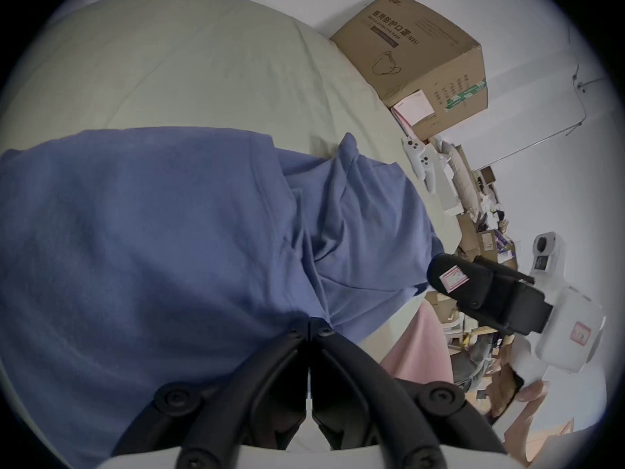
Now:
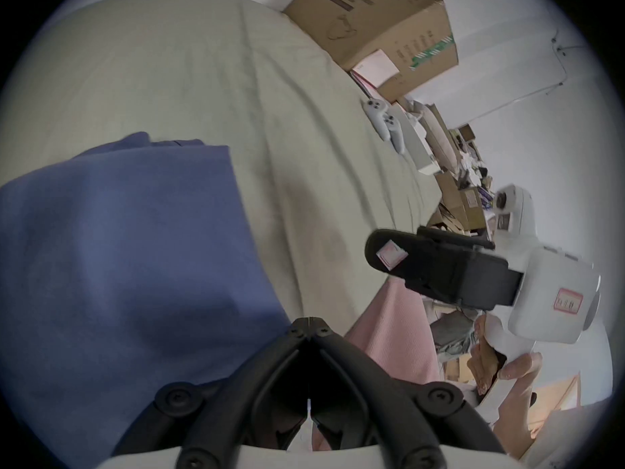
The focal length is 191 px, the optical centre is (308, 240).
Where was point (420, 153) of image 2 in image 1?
[447, 194]
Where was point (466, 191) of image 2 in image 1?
[484, 234]
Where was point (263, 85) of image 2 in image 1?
[332, 113]
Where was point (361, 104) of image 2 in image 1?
[402, 143]
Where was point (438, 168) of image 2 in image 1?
[461, 210]
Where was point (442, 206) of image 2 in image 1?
[459, 248]
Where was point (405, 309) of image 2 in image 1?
[430, 338]
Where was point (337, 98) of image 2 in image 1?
[385, 135]
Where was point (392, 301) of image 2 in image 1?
[420, 329]
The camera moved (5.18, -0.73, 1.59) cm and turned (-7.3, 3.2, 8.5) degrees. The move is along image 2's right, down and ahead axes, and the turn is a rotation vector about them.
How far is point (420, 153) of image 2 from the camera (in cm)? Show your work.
Same point in image 1: (447, 194)
Lens distortion: too large to triangulate
Estimated depth ≈ 55.2 cm
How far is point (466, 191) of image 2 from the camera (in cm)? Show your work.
Same point in image 1: (484, 234)
Lens distortion: too large to triangulate
Estimated depth ≈ 105.1 cm
